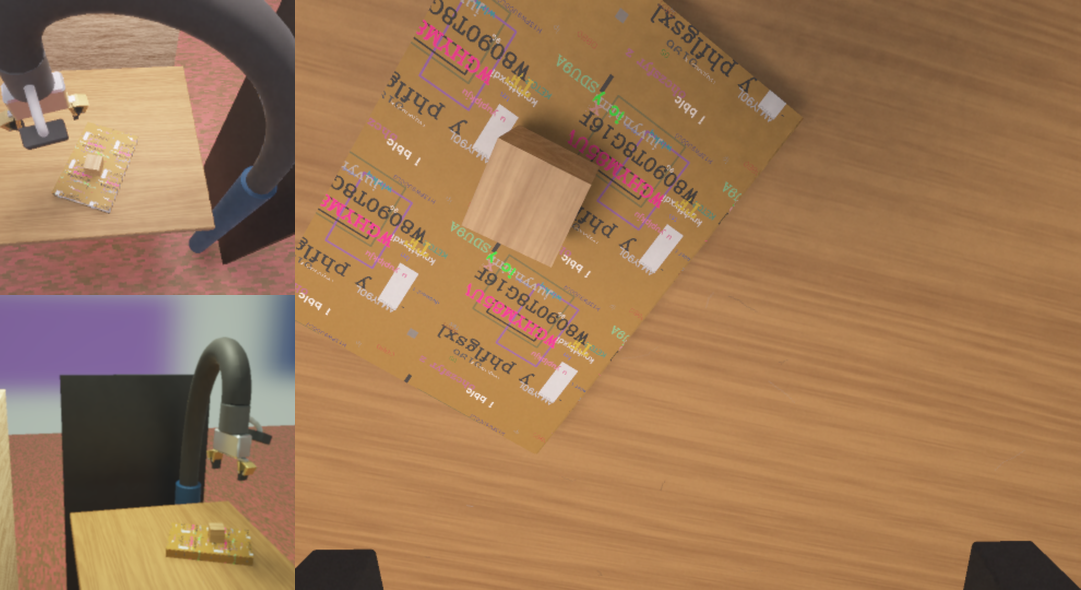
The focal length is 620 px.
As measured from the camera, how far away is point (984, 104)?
0.945ft

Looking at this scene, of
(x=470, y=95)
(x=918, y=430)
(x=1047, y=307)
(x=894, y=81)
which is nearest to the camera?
(x=470, y=95)

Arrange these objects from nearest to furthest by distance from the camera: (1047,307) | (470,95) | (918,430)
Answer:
(470,95)
(1047,307)
(918,430)

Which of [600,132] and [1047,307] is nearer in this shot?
[600,132]

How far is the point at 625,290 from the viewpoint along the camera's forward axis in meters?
0.29

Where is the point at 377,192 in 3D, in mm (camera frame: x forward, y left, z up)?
(269, 135, 44)

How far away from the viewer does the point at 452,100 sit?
0.839 feet

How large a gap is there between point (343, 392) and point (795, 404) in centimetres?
24.5

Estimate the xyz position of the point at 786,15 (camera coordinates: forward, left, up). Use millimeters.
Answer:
(270, -43, 122)

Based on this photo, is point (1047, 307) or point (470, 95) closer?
point (470, 95)

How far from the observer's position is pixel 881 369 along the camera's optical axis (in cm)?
34.0

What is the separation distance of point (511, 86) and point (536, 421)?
0.16m

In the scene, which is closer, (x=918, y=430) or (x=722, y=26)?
(x=722, y=26)

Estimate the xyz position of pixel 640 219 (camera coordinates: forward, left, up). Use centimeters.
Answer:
(27.9, 2.1, 3.4)

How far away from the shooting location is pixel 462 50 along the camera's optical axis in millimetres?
249

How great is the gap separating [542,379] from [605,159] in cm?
11.4

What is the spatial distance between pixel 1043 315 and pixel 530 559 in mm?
329

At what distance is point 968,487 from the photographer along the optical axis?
0.37 m

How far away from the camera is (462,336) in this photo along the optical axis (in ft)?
0.97

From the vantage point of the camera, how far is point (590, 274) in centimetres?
28.7

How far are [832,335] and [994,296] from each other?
8.7 cm

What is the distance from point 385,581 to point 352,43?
1.020 feet

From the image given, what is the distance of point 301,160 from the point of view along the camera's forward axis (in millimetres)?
284
